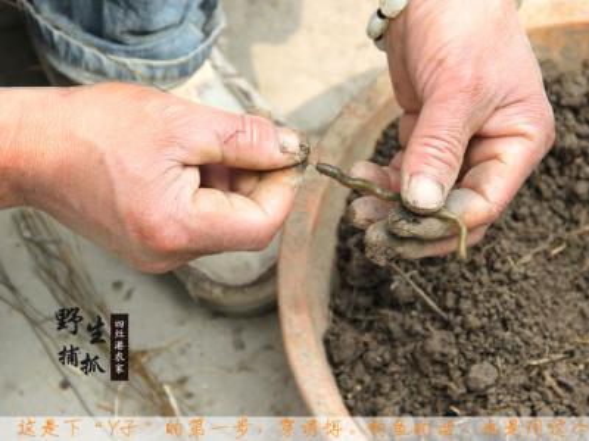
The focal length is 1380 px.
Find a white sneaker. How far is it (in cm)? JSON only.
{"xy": [223, 269], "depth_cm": 94.2}
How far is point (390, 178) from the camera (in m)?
0.775
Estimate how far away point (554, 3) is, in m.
0.895
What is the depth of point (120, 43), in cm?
92.2
